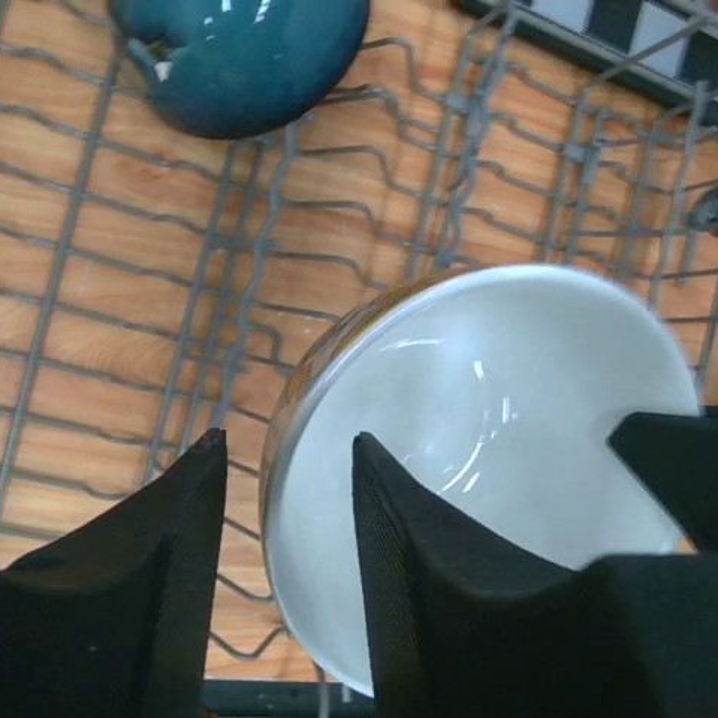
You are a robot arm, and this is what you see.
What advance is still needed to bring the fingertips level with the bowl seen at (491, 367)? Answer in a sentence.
The bowl seen at (491, 367) lies ahead of the gripper tips, along the gripper axis, by 4.2 centimetres.
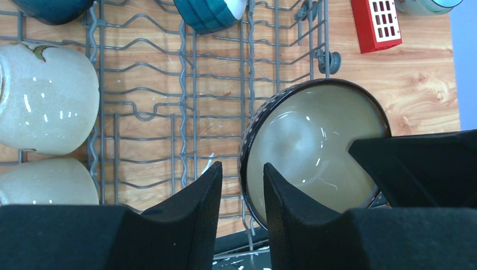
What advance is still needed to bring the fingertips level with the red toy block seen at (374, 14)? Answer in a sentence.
The red toy block seen at (374, 14) lies ahead of the gripper tips, along the gripper axis, by 34.0 centimetres.
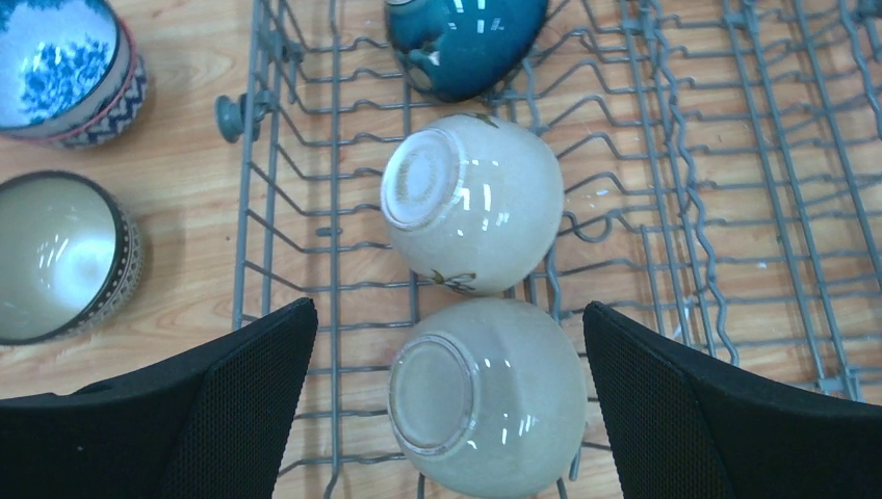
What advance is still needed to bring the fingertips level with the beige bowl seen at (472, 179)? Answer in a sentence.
The beige bowl seen at (472, 179) lies ahead of the gripper tips, along the gripper axis, by 10.3 centimetres.
